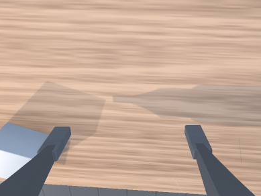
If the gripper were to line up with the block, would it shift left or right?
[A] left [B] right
[A]
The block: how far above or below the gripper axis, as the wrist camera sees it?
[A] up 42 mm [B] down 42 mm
[B]
